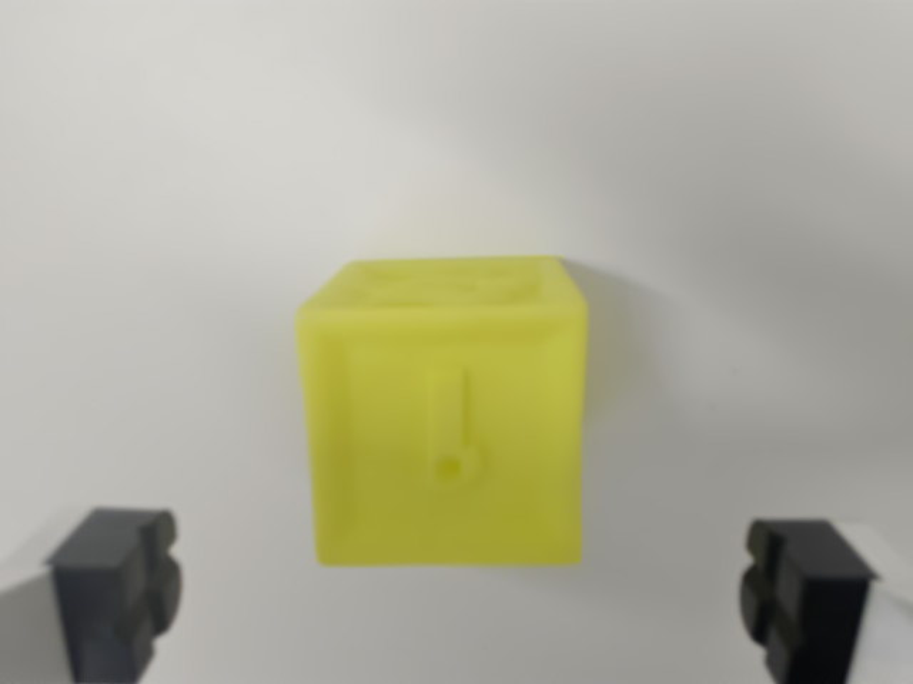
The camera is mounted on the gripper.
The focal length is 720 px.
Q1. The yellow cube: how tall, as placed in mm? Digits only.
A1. 53

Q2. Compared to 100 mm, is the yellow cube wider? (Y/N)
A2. N

